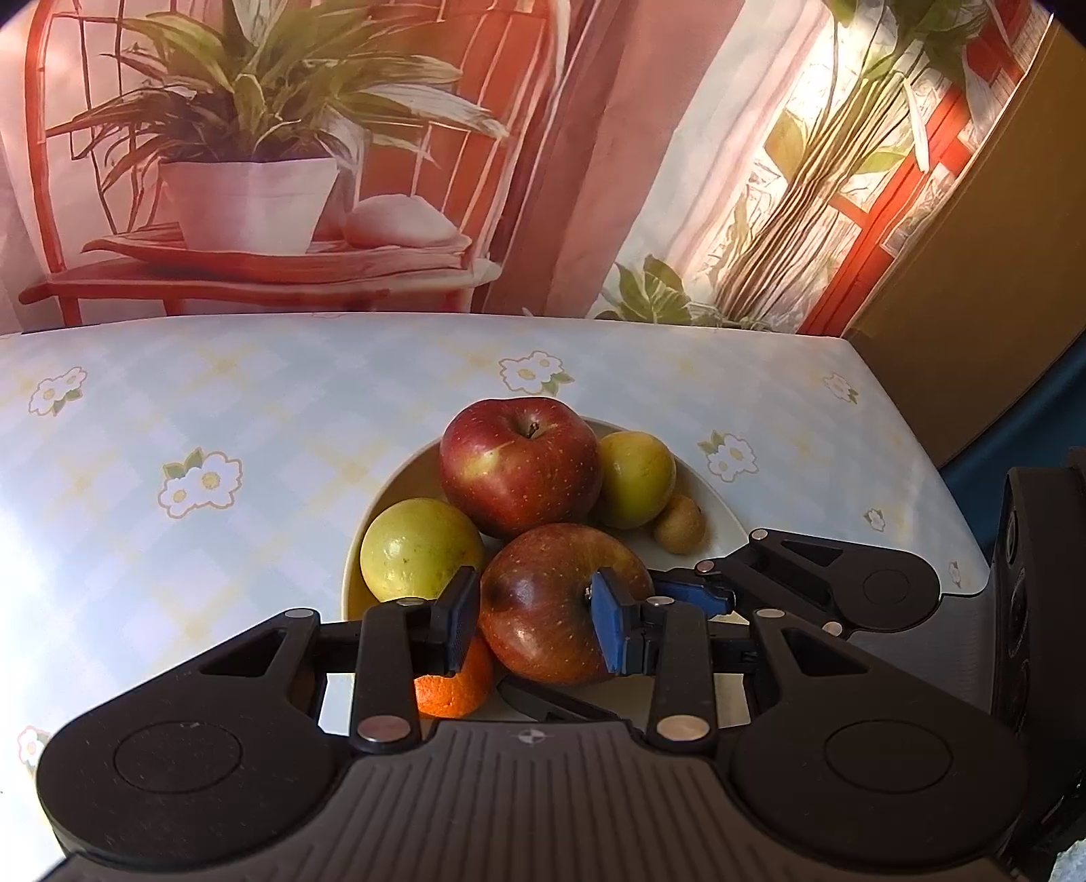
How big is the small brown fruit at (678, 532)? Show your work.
True size: about 2.8 cm
Endpoints: (665, 551), (699, 506)
Size in the image = sqrt((699 - 665)^2 + (551 - 506)^2) = 56 px
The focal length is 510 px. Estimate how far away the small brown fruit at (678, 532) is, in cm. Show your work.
Depth = focal length * true size / size in the image = 510 * 2.8 / 56 = 25.5 cm
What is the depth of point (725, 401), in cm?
34.9
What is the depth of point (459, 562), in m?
0.18
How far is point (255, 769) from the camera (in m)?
0.05
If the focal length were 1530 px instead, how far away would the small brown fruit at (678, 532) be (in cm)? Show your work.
Depth = focal length * true size / size in the image = 1530 * 2.8 / 56 = 76.5 cm
